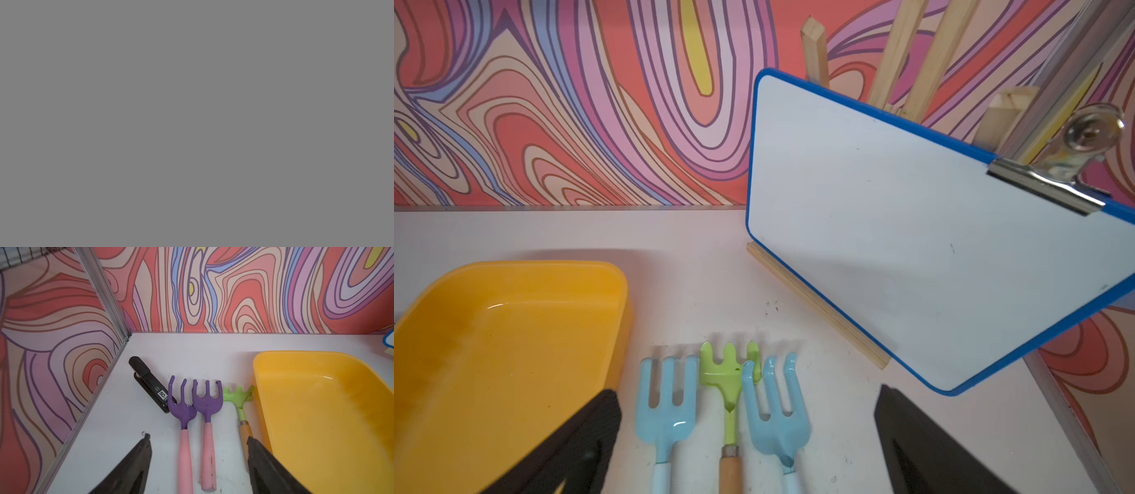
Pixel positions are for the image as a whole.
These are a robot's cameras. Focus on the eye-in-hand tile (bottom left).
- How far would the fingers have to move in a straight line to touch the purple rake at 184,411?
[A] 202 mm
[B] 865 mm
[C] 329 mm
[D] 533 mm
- [A]
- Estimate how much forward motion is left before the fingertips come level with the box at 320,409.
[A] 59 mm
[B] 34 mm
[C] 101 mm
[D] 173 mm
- [D]
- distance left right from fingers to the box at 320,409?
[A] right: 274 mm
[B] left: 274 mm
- [A]
